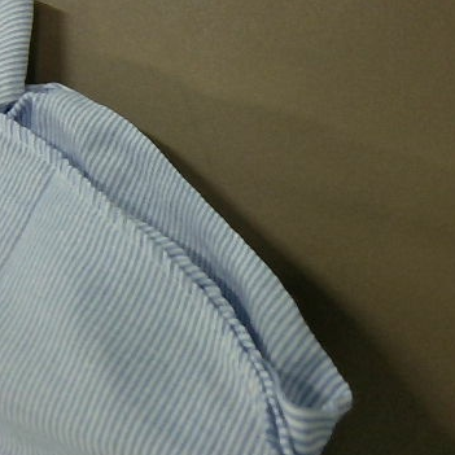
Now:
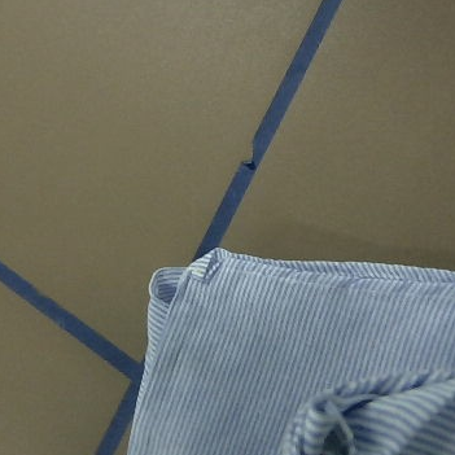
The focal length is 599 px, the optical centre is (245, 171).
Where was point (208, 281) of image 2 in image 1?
out of view
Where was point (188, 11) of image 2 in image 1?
out of view
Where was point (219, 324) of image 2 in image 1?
out of view
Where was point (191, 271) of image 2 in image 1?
out of view
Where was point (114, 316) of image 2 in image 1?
out of view
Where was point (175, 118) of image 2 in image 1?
out of view
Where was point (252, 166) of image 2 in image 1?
out of view
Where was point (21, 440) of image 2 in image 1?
out of view
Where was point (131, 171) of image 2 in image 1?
out of view
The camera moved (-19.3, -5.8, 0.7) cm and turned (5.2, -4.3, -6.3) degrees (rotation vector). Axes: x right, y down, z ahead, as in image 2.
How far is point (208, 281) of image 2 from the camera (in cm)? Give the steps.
Match in image 1: out of view, so can't triangulate
Depth ~ 30.3 cm
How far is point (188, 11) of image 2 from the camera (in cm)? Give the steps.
Match in image 1: out of view, so can't triangulate
Depth ~ 34.6 cm
